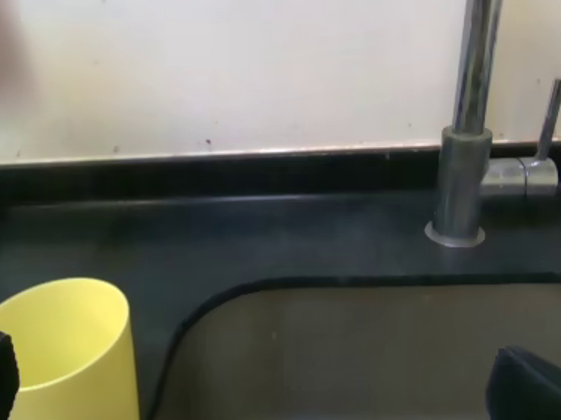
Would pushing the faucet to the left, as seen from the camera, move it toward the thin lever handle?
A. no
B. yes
A
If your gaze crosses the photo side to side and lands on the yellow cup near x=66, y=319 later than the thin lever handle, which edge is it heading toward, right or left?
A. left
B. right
A
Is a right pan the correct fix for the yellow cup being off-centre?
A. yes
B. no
B
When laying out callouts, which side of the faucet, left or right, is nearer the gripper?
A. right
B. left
B
